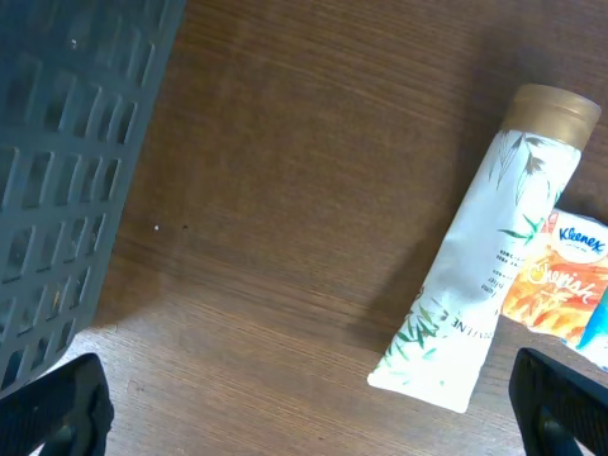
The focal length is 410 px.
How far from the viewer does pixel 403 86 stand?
0.280m

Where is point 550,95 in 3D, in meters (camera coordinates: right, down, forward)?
(0.139, -0.075, 0.228)

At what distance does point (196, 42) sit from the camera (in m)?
0.295

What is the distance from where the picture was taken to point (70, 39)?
18.0 centimetres

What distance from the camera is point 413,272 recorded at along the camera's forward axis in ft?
0.943

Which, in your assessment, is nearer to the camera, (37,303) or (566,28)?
(37,303)

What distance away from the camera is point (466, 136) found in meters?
0.277

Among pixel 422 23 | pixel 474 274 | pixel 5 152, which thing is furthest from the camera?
pixel 422 23

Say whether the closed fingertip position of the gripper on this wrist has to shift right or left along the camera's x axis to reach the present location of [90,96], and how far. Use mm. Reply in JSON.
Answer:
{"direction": "left", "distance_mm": 109}

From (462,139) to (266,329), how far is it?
19.3cm

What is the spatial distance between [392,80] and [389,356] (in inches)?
7.31

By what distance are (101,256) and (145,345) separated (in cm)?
7.6

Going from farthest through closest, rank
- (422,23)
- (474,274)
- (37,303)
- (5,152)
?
(422,23)
(474,274)
(37,303)
(5,152)

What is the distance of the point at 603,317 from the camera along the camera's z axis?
0.811 feet

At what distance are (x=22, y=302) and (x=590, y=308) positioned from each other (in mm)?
321

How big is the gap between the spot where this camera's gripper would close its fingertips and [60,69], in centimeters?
17.1

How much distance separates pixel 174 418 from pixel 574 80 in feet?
1.230

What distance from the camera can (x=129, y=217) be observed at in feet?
1.016

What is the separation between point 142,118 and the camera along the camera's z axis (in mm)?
287

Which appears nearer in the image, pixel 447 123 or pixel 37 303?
pixel 37 303

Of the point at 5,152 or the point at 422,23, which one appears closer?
the point at 5,152

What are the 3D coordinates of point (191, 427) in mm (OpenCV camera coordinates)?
(-86, 153, 316)

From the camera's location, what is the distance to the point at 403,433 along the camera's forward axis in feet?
0.972

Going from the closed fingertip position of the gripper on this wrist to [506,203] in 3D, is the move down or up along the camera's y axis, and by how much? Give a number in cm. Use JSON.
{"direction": "up", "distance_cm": 4.8}

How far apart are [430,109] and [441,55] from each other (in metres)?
0.037

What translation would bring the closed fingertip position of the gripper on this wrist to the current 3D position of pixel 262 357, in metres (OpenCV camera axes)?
(-0.031, 0.062, 0.210)

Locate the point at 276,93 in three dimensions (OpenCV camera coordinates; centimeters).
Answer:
(-1.9, -9.5, 29.1)
